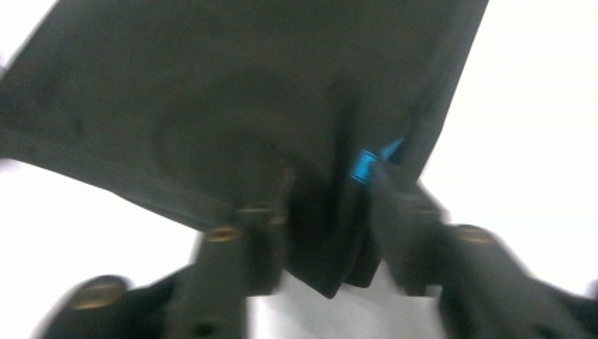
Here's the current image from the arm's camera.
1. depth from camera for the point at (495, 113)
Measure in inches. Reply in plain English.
The distance from the camera to the point at (495, 113) is 5.4 inches.
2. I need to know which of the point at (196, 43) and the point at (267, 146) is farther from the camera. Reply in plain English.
Checking the point at (196, 43) against the point at (267, 146), the farther from the camera turns out to be the point at (196, 43).
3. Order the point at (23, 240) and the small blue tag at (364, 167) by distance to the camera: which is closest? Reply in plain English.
Of the small blue tag at (364, 167) and the point at (23, 240), the one nearer the lens is the small blue tag at (364, 167).
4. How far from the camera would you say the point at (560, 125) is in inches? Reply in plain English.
The depth of the point at (560, 125) is 5.2 inches.
